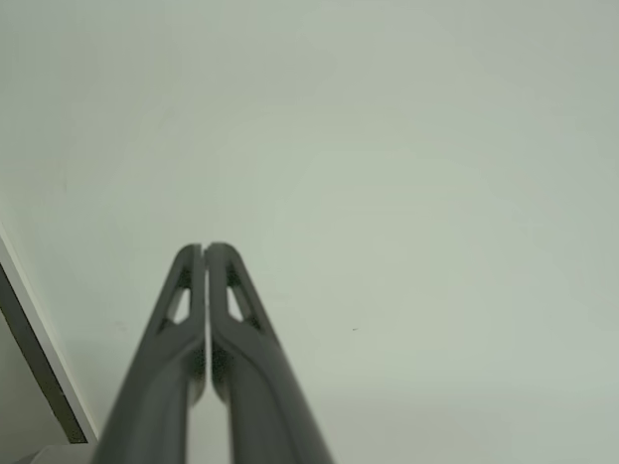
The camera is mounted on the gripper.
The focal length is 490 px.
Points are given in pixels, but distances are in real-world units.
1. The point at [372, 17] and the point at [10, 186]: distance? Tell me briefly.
About 20.9 inches.
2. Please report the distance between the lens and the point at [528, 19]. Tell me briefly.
23.7 inches, roughly.
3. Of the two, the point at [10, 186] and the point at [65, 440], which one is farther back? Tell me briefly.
the point at [65, 440]
